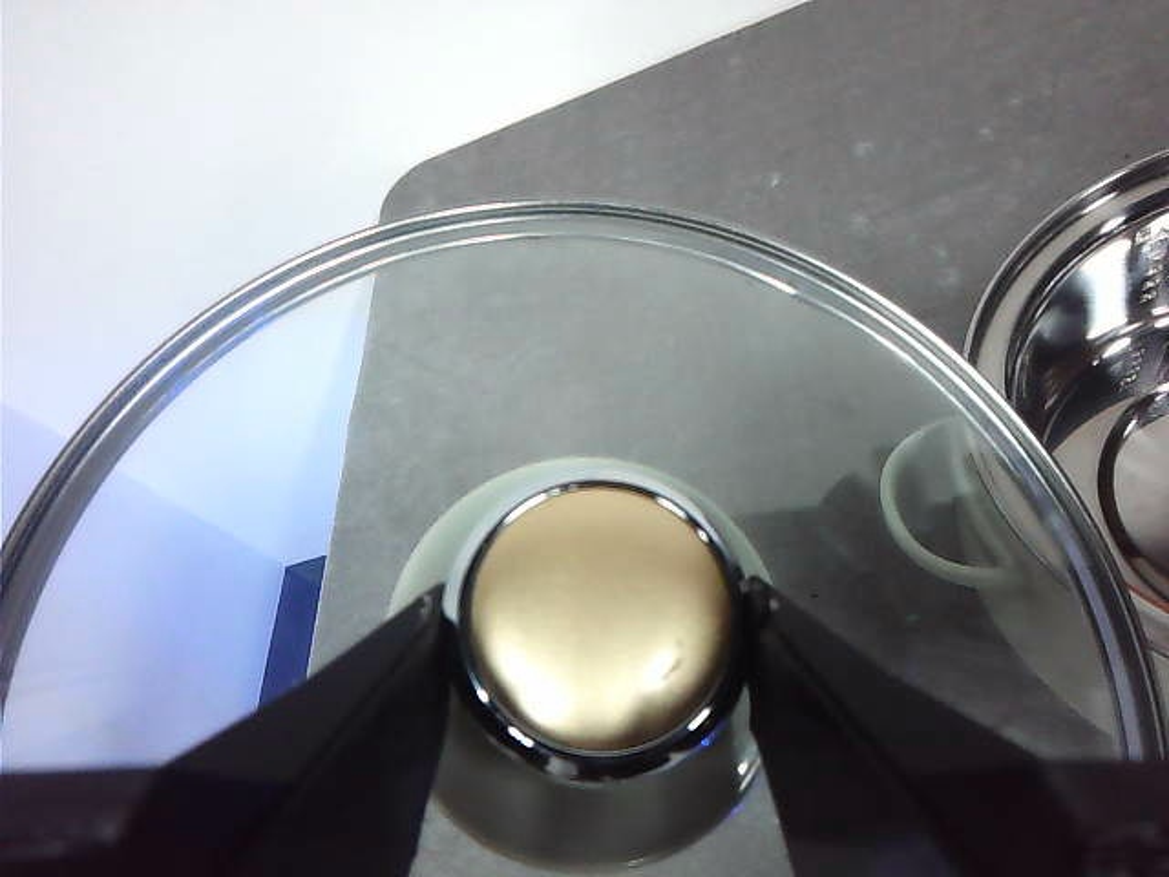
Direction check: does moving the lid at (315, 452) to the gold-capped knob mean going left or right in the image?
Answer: Right.
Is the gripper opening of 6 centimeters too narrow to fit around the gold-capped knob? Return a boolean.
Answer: False
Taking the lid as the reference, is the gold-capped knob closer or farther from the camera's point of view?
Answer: Closer.
